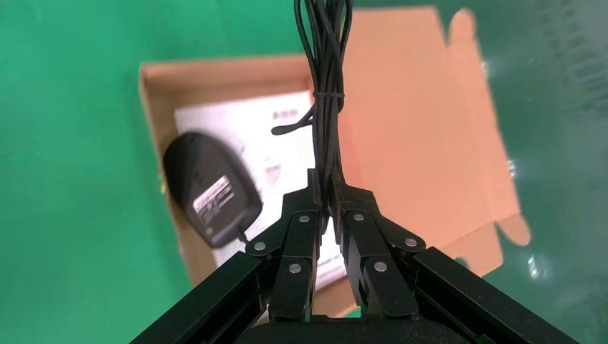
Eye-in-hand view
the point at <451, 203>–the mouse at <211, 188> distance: 27.4 centimetres.
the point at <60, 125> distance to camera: 23.7 centimetres.
